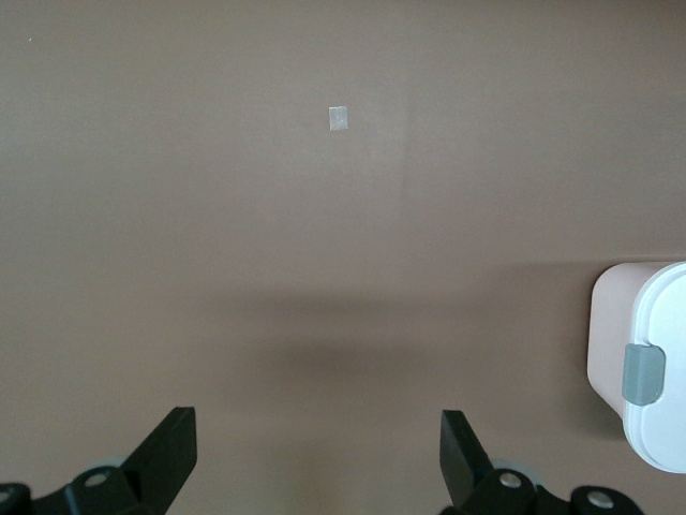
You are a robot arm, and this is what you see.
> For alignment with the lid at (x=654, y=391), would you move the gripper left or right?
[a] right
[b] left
[a]
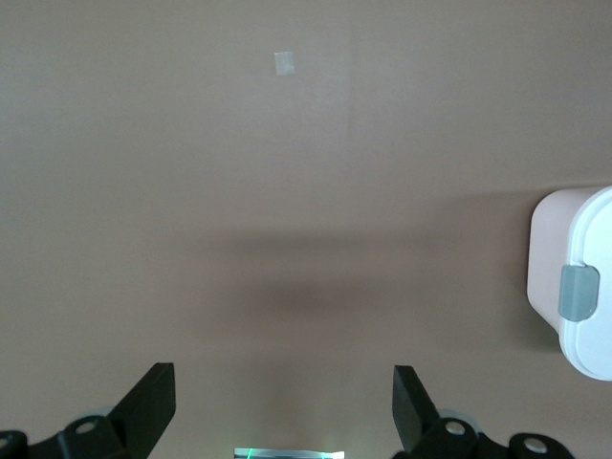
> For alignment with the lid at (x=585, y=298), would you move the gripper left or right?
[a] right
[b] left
[a]
